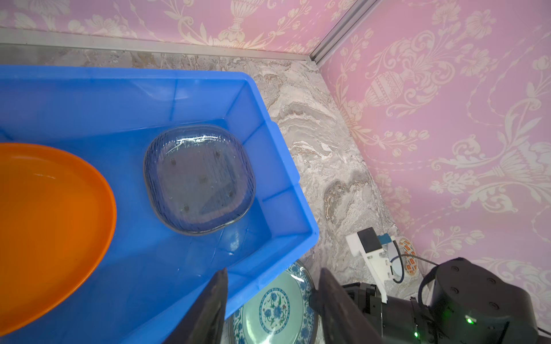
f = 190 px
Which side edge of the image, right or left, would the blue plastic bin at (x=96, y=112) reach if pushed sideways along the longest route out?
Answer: right
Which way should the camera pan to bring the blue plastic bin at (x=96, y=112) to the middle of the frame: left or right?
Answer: left
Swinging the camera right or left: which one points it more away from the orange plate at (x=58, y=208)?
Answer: right
